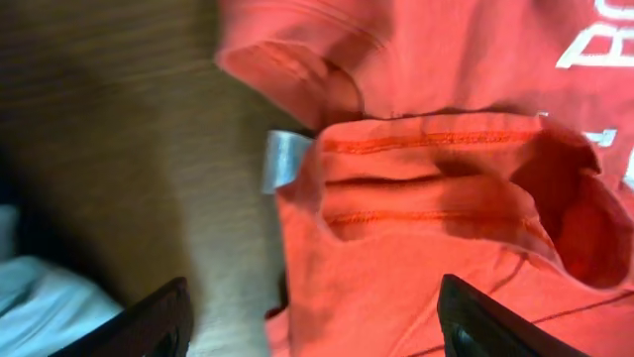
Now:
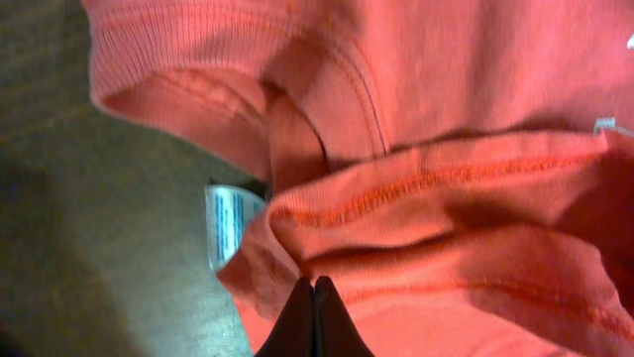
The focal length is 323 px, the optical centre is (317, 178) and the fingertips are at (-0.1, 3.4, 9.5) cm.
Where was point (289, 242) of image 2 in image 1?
[331, 167]
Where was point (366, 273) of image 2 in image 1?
[377, 195]
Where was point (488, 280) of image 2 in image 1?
[459, 211]
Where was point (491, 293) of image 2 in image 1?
[459, 217]
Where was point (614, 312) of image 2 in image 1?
[534, 223]
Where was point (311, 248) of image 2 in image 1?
[344, 173]
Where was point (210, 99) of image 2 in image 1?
[286, 67]
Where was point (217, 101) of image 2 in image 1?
[291, 69]
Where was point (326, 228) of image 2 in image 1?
[356, 159]
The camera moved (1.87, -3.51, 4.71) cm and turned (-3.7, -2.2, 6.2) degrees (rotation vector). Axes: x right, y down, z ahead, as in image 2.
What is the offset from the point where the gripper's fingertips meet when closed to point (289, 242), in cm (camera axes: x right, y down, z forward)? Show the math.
Same point in image 1: (331, 167)
Lens distortion: small
Without the rotation = (331, 167) rotated by (3.7, 2.2, -6.2) degrees = (341, 144)
Shift in y = 144 − 242 = -98 px
Pixels from centre = 144 − 178 = -34 px
Depth = (focal length × move down − pixels from centre × move ahead) ÷ shift = (323 × (-3.51) − (-34) × 4.71) ÷ (-98) = (-1133.73 − (-160.14)) ÷ (-98) = -973.59 ÷ (-98) = 9.9 cm
Right of the camera = (x − centre x) × depth ÷ focal length = (289 − 317) × 9.9 ÷ 323 = -0.9 cm
Down from the camera = (y − centre y) × depth ÷ focal length = (242 − 178) × 9.9 ÷ 323 = 2.0 cm
Offset = (right, down, depth) − fingertips = (-0.9, 2.0, 9.9) − (-0.1, 3.4, 9.5) = (-0.8, -1.4, 0.4) cm
If I closed now, would that point be between the fingertips? maybe
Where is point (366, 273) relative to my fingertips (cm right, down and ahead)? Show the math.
Same point in image 1: (377, 195)
Lens distortion: small
Without the rotation = (377, 195) rotated by (3.7, 2.2, -6.2) degrees = (390, 167)
Shift in y = 167 − 273 = -106 px
Pixels from centre = 167 − 178 = -11 px
Depth = (focal length × move down − pixels from centre × move ahead) ÷ shift = (323 × (-3.51) − (-11) × 4.71) ÷ (-106) = (-1133.73 − (-51.81)) ÷ (-106) = -1081.92 ÷ (-106) = 10.2 cm
Right of the camera = (x − centre x) × depth ÷ focal length = (366 − 317) × 10.2 ÷ 323 = 1.5 cm
Down from the camera = (y − centre y) × depth ÷ focal length = (273 − 178) × 10.2 ÷ 323 = 3.0 cm
Offset = (right, down, depth) − fingertips = (1.5, 3.0, 10.2) − (-0.1, 3.4, 9.5) = (1.6, -0.4, 0.7) cm
If I closed now, would that point be between the fingertips? maybe
